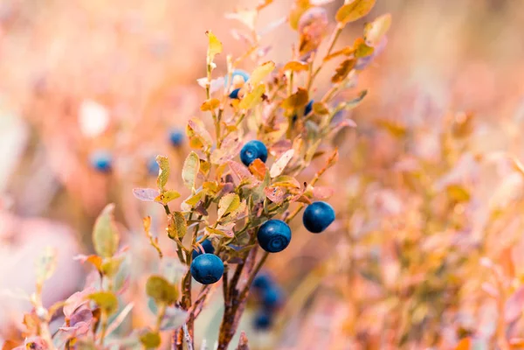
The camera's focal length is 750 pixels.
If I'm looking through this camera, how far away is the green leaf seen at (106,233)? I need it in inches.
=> Roughly 7.4 inches.
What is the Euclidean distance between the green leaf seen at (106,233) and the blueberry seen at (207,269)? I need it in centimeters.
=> Around 3.7 centimeters, point to point.
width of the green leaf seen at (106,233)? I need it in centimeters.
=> About 0.7 centimeters across.
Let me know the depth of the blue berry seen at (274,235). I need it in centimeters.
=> Its depth is about 17.3 centimeters.
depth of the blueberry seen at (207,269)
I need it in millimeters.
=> 164 millimeters.
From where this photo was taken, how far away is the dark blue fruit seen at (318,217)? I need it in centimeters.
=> Approximately 18.8 centimeters.
